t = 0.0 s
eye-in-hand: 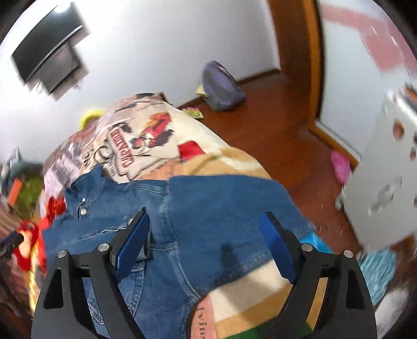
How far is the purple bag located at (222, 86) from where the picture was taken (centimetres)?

123.8

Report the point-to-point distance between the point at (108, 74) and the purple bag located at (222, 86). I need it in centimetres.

101.3

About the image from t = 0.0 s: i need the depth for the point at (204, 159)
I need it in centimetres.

33.4

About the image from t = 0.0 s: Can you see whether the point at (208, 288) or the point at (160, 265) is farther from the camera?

point at (160, 265)

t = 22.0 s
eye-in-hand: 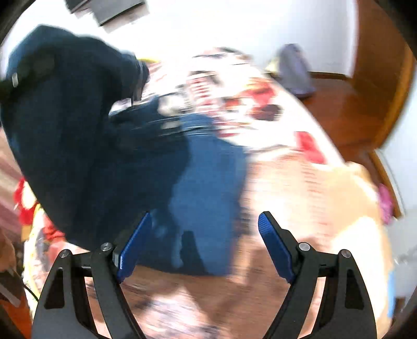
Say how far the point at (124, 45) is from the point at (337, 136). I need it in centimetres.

177.3

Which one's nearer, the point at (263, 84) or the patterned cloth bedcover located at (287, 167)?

patterned cloth bedcover located at (287, 167)

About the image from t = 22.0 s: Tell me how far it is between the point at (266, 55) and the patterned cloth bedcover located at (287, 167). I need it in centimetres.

139.4

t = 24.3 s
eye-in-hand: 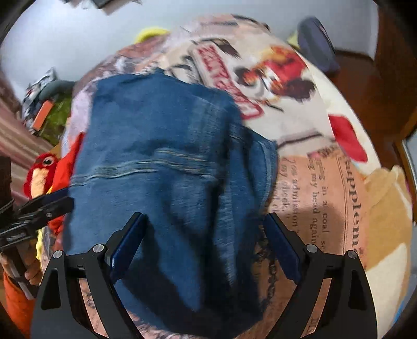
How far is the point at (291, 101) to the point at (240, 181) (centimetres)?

20.6

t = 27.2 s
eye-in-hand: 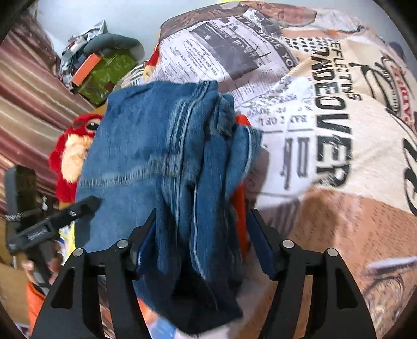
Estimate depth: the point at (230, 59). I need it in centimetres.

19.5

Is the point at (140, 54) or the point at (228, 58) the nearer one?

point at (228, 58)

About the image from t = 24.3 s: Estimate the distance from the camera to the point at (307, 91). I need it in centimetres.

22.5

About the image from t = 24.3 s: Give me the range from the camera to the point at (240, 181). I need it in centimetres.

12.8

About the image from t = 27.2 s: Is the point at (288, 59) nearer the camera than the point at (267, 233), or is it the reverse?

point at (267, 233)

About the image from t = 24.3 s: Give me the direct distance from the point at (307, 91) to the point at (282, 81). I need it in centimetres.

5.3

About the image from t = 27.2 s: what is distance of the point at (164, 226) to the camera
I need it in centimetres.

9.4

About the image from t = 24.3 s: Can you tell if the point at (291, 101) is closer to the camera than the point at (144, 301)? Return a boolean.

False

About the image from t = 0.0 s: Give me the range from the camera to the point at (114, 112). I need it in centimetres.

62.1

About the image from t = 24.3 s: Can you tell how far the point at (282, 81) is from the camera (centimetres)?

24.7

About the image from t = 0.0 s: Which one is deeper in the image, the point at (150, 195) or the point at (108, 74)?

point at (108, 74)

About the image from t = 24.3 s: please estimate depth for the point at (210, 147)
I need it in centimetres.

13.2

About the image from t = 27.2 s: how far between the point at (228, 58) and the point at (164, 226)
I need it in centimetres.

23.9

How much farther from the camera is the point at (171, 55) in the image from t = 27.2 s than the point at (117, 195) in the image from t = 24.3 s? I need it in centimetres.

8.6

